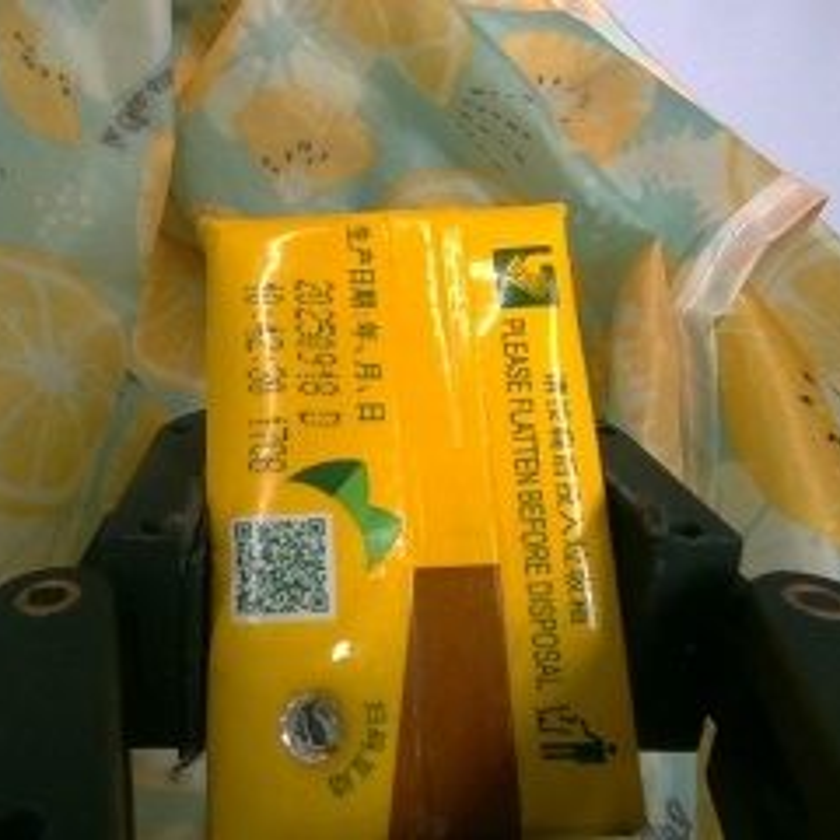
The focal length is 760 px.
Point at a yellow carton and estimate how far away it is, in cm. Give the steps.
Pixel: (425, 708)
Edges: (213, 527), (605, 520)
Size in the image = sqrt((605 - 213)**2 + (527 - 520)**2) = 392 px
Physical size ~ 4.1 cm
Depth = focal length * physical size / size in the image = 760 * 4.1 / 392 = 7.9 cm
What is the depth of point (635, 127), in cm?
13.1
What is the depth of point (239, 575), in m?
0.08
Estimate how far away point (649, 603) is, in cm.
7.5
